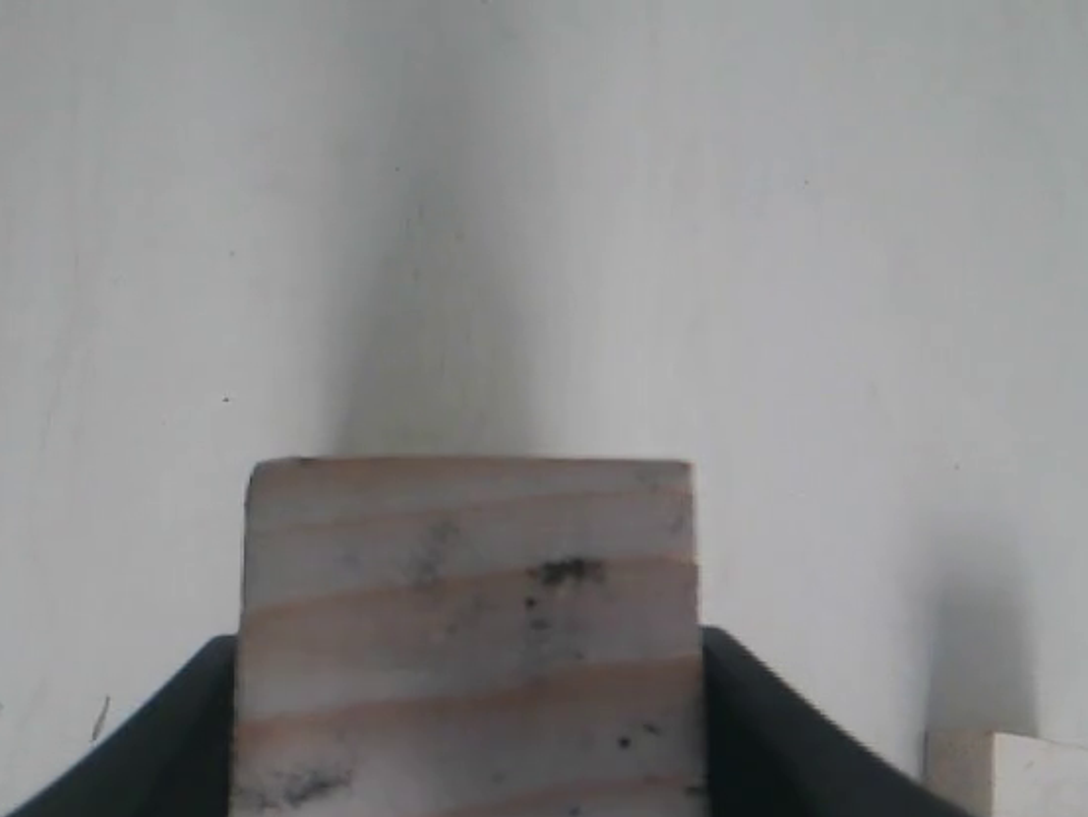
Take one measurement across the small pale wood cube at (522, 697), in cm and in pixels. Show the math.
Actual size ~ 4.7 cm
Opposite edges: (236, 702), (702, 695)
Size in pixels = sqrt((702 - 236)**2 + (702 - 695)**2) = 466 px
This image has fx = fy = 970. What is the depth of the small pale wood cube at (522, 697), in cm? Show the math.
Distance = focal length * actual size / size in pixels = 970 * 4.7 / 466 = 9.8 cm
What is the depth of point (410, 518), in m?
0.103
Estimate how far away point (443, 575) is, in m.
0.101
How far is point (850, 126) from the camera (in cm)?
39.2
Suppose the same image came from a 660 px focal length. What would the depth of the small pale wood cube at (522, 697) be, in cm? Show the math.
Distance = focal length * actual size / size in pixels = 660 * 4.7 / 466 = 6.7 cm
